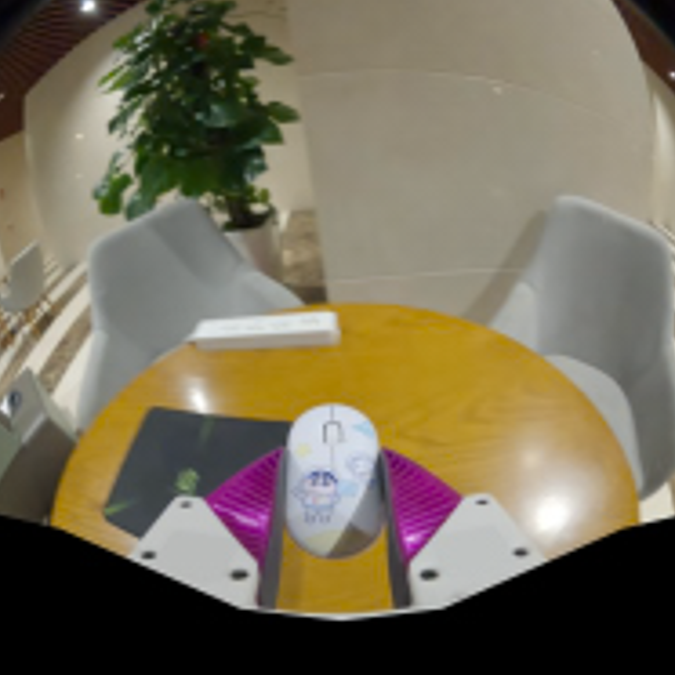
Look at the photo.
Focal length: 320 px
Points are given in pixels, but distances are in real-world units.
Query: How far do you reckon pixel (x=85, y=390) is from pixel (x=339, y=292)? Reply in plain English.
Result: About 83.0 cm.
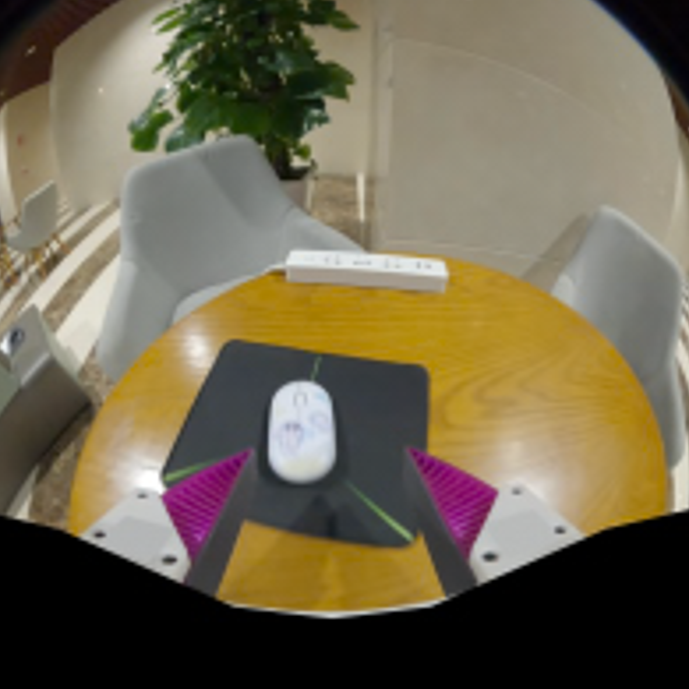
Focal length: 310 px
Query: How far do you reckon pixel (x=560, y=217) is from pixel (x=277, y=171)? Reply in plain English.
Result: About 142.1 cm.
